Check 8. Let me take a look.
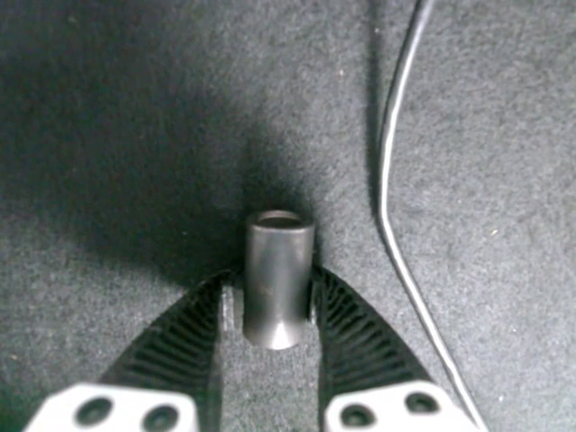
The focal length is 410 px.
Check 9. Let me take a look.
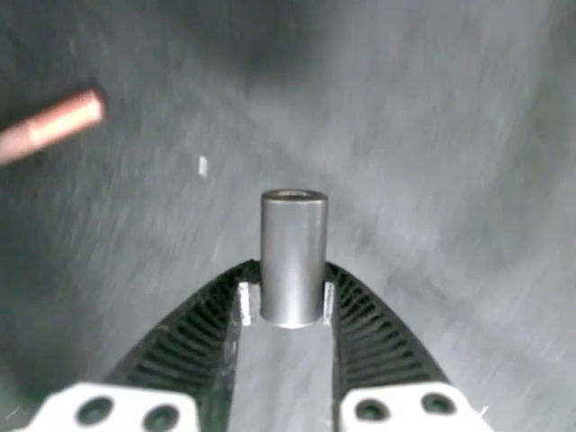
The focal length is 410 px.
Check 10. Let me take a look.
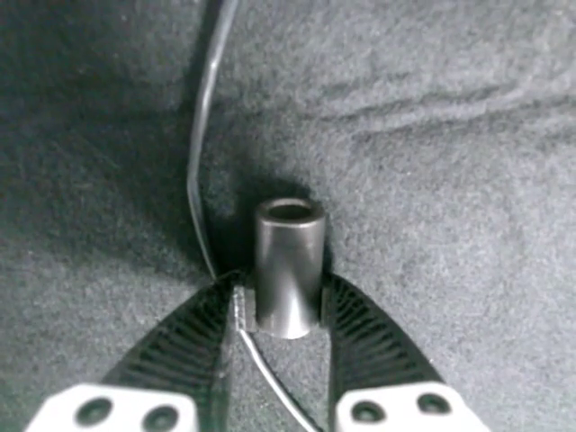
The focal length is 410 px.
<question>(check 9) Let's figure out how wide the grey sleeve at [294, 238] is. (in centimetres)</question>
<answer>2.0</answer>
